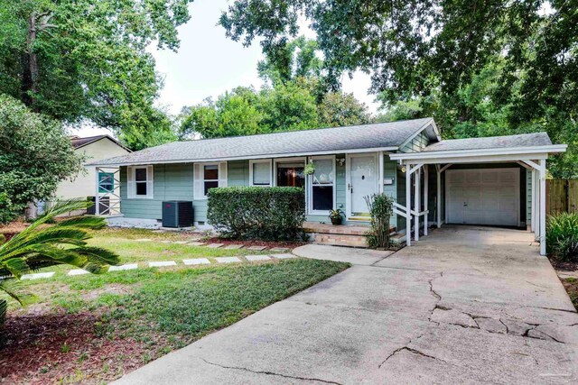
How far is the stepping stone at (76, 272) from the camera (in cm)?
601.6
